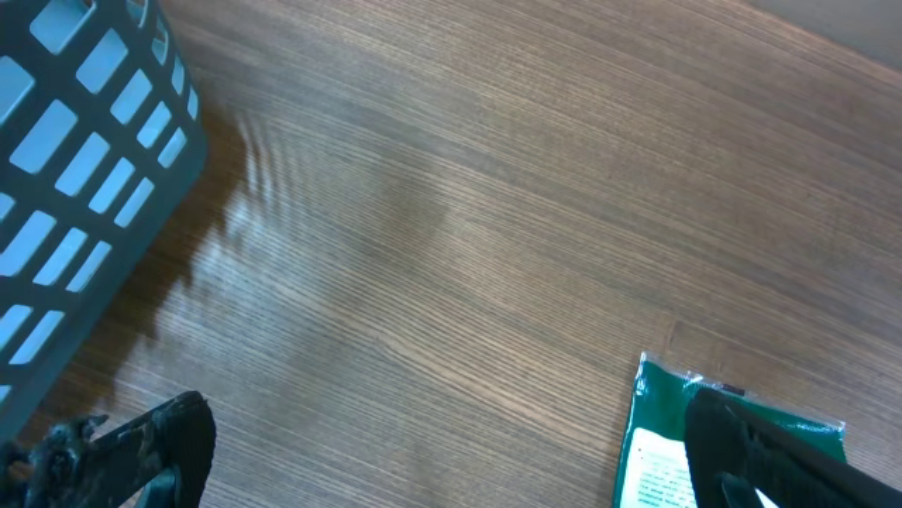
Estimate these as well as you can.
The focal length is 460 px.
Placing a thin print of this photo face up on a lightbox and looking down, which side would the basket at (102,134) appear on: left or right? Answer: left
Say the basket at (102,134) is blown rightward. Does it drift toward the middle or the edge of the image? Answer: the middle
